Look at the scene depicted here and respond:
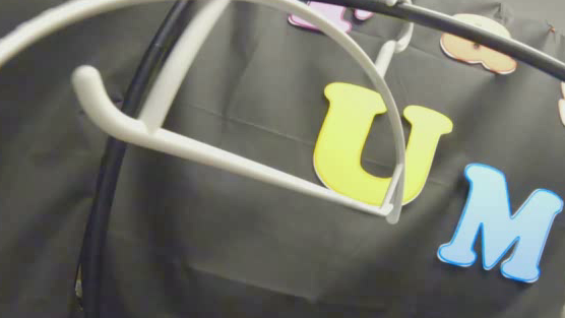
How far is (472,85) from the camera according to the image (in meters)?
0.78

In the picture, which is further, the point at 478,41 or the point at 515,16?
the point at 515,16

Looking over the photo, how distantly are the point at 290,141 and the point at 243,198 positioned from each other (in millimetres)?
203

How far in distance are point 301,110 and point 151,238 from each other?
1.738 ft

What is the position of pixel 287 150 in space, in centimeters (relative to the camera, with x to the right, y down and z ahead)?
(1.1, -2.4, 81.5)

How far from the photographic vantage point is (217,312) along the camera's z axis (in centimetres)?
70.4

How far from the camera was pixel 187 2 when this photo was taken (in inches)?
11.99

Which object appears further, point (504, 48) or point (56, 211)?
point (56, 211)

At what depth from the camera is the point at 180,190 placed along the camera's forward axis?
76.7cm

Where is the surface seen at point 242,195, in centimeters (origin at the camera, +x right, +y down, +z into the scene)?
(-9.3, 9.3, 74.0)

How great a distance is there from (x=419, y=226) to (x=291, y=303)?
0.38m

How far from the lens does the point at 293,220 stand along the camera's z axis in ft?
2.35

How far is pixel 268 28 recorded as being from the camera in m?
0.87

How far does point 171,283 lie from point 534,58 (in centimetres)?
85.7

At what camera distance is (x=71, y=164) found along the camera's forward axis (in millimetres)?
711

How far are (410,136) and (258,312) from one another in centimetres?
62.4

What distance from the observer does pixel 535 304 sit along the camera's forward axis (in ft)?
2.06

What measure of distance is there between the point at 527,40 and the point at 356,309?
113.2cm

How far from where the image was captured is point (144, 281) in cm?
74.8

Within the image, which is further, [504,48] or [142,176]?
[142,176]

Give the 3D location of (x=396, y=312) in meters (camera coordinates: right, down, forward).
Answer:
(0.272, 0.416, 0.666)
